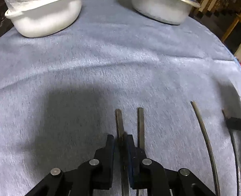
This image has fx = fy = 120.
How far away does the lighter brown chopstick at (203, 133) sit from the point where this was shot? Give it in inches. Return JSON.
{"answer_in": 5.6}
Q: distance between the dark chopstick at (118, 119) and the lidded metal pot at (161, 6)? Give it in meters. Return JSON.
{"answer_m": 0.287}
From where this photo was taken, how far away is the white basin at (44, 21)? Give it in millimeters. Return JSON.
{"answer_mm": 155}
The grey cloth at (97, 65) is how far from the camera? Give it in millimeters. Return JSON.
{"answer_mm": 168}
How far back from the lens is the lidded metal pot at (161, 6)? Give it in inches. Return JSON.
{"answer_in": 9.1}
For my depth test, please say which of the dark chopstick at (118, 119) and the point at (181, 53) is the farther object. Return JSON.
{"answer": "point at (181, 53)"}
